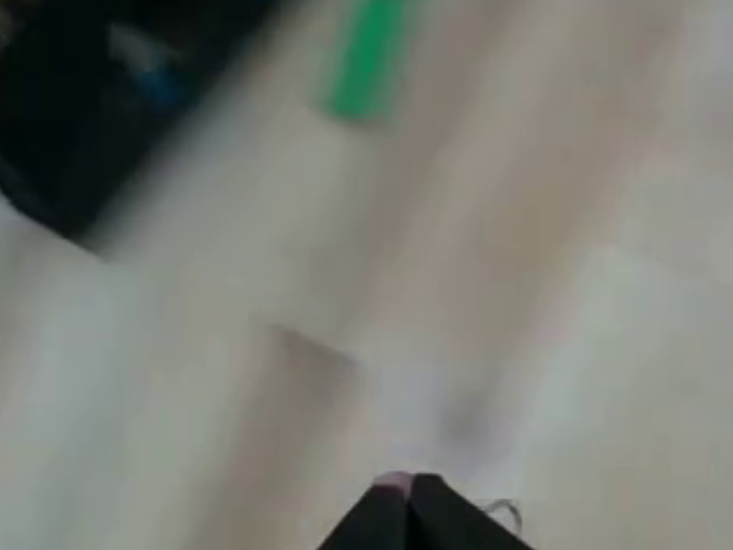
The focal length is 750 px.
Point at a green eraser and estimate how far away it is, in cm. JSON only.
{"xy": [360, 100], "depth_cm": 23.4}
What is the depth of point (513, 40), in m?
0.225
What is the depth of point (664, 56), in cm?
20.8
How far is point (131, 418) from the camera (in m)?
0.254
